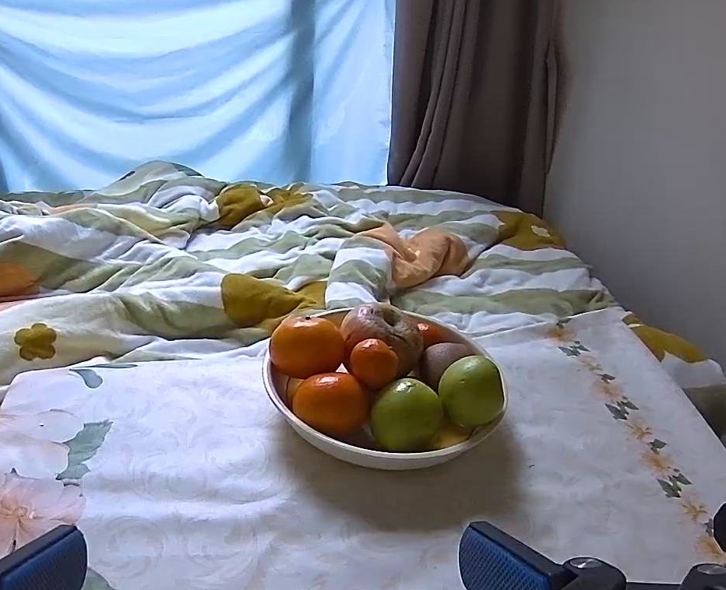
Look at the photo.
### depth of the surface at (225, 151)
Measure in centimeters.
Around 157 centimeters.

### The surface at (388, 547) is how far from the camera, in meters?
It's 0.34 meters away.

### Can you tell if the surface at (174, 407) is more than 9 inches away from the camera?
yes

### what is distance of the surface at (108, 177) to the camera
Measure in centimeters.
About 151 centimeters from the camera.

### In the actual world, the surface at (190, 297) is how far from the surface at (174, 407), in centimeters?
Straight line: 44 centimeters.

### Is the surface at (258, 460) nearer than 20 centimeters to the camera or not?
no

